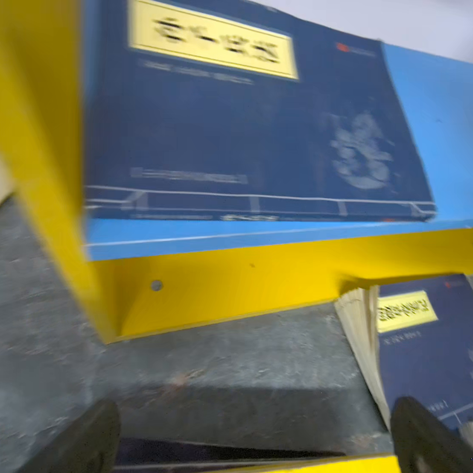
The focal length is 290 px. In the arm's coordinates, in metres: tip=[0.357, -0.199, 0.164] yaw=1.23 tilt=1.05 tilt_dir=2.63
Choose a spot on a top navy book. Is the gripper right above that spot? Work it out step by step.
Top navy book: pixel (246, 120)
Going straight down, the gripper lands at: (188, 435)
Error right in the image ≈ -0.005 m (as if seen from straight overhead; perspective puts the point's pixel right of the landing spot)
Error up in the image ≈ 0.127 m
Image right, in the arm's axes = (cos(yaw), sin(yaw)) = (cos(1.23), sin(1.23)) = (0.334, 0.942)
Image up, in the arm's axes = (-sin(yaw), cos(yaw)) = (-0.942, 0.334)
Move = error right * image right + error up * image up = -0.005 * (0.334, 0.942) + 0.127 * (-0.942, 0.334) = (-0.121, 0.038) m
Target = tip + move = (0.357, -0.199) + (-0.121, 0.038) = (0.236, -0.161) m
Distance to move = sqrt((-0.121)^2 + 0.038^2) = 0.127 m
Lined up (within 0.02 m)? 0.127 >= 0.02, so no
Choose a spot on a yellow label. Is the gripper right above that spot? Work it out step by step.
Yellow label: pixel (174, 30)
Going straight down, the gripper lands at: (188, 435)
Error right in the image ≈ -0.047 m
Error up in the image ≈ 0.169 m
Image right, in the arm's axes = (cos(yaw), sin(yaw)) = (cos(1.23), sin(1.23)) = (0.334, 0.942)
Image up, in the arm's axes = (-sin(yaw), cos(yaw)) = (-0.942, 0.334)
Move = error right * image right + error up * image up = -0.047 * (0.334, 0.942) + 0.169 * (-0.942, 0.334) = (-0.175, 0.012) m
Target = tip + move = (0.357, -0.199) + (-0.175, 0.012) = (0.182, -0.187) m
Distance to move = sqrt((-0.175)^2 + 0.012^2) = 0.175 m
Lined up (within 0.02 m)? 0.175 >= 0.02, so no
